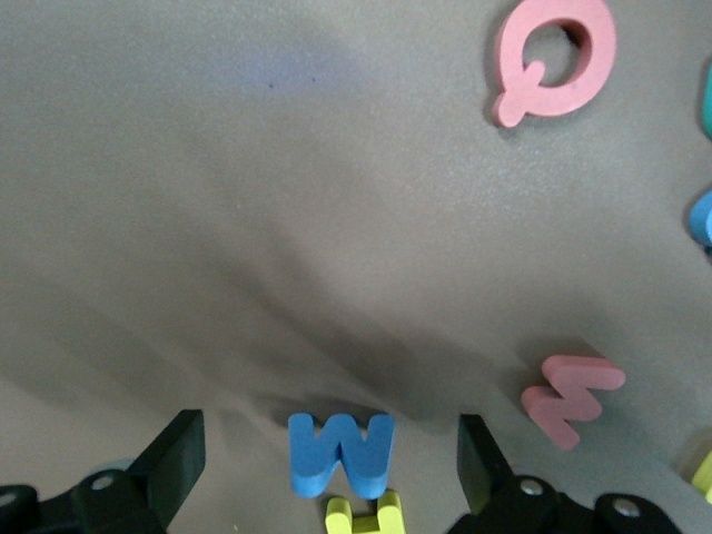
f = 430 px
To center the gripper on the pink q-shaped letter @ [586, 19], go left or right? right
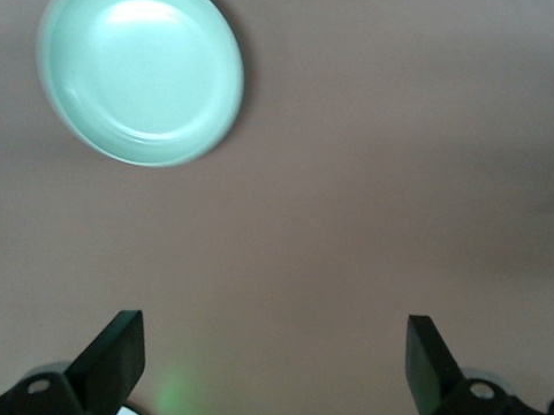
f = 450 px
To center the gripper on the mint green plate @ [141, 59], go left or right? left
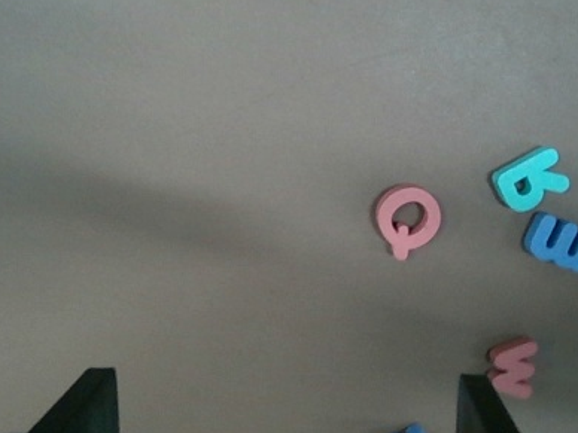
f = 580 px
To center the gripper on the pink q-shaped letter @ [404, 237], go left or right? right
